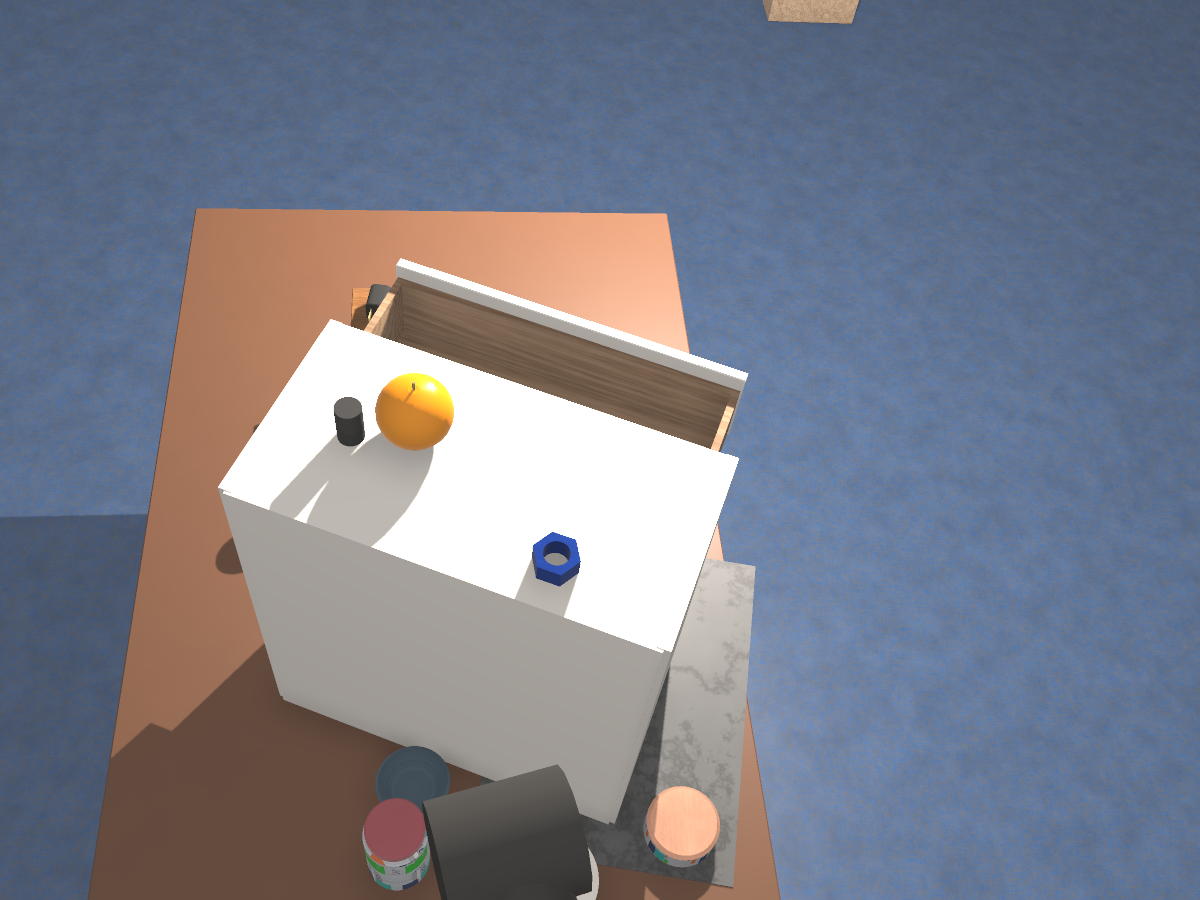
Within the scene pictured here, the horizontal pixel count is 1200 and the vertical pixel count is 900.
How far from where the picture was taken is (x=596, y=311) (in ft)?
6.040

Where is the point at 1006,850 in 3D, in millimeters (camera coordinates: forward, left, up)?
(2322, -795, -783)

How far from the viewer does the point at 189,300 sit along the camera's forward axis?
5.824 ft

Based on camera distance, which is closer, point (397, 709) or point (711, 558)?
point (397, 709)

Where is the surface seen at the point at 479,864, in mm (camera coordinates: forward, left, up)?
(708, 72, -247)

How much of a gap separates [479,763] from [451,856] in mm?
675

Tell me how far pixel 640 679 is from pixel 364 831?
38.3cm

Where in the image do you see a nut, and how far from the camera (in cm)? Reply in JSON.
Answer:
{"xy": [560, 547], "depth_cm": 104.8}

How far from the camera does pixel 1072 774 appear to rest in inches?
95.58

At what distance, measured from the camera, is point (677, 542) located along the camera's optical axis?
1076 millimetres

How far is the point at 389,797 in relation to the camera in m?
1.365

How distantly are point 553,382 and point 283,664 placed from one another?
0.440m

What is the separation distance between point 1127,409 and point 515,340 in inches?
88.70

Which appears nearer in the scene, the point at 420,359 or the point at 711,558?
the point at 420,359

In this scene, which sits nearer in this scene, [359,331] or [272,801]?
[359,331]

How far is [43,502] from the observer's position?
100.86 inches

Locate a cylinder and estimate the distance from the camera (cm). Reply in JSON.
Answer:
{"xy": [349, 421], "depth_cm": 107.0}

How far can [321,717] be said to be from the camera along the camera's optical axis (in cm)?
142.2

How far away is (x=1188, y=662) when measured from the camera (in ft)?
8.550
